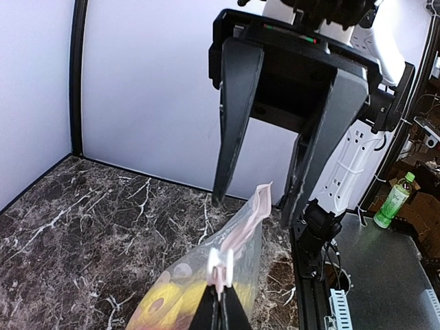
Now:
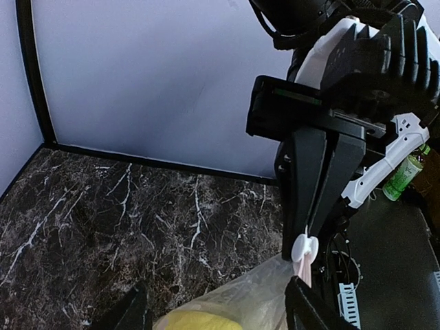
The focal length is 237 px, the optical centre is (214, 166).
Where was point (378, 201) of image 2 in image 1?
[369, 227]
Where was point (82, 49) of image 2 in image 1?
[123, 75]
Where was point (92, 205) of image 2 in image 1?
[113, 204]
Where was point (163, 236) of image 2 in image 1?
[175, 234]
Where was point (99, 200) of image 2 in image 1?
[120, 201]
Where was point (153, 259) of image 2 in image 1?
[164, 250]
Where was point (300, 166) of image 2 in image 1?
moved
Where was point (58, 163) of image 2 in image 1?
[85, 169]
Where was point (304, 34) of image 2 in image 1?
moved
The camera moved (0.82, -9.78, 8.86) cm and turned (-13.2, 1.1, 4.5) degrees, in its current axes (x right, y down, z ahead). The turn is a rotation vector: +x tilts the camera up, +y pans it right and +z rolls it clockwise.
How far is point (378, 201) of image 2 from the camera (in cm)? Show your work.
Same point in image 1: (369, 227)
Lens distortion: too large to triangulate
Depth ≈ 59.6 cm
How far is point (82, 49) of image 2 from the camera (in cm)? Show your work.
Same point in image 1: (123, 75)
Lens distortion: too large to triangulate
Depth ≈ 44.9 cm
